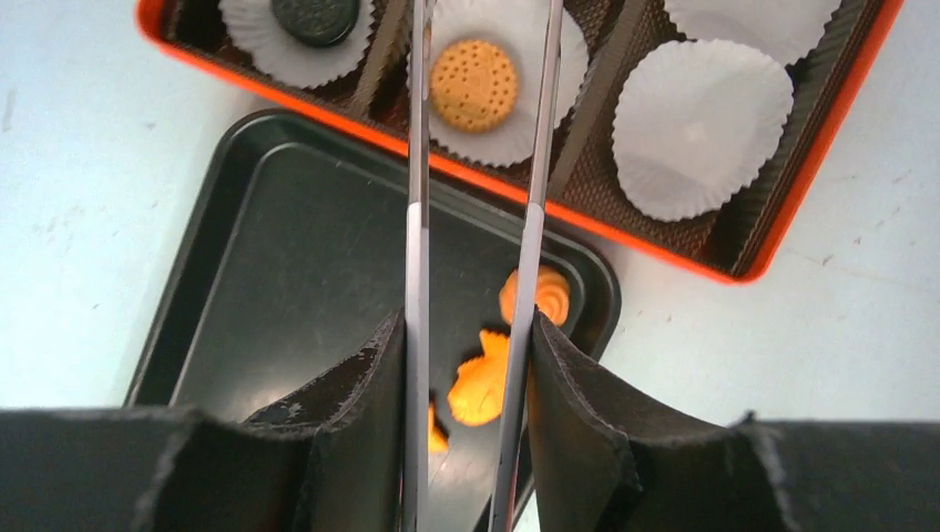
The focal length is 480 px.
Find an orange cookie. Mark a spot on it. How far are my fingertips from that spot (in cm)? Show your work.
Where the fingertips would meet: at (468, 320), depth ~ 14.9 cm
Orange cookie: at (473, 84), depth ~ 25.6 cm
Ahead = object depth - fingertip depth = 25.6 - 14.9 = 10.7 cm
Right of the fingertips ~ 0.1 cm
Down from the fingertips ~ -11.4 cm
Total distance = sqrt(ahead**2 + right**2 + down**2) = sqrt(10.7**2 + 0.1**2 + (-11.4)**2) = 15.6 cm
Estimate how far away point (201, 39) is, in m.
0.245
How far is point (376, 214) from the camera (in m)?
0.283
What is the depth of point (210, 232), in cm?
27.2
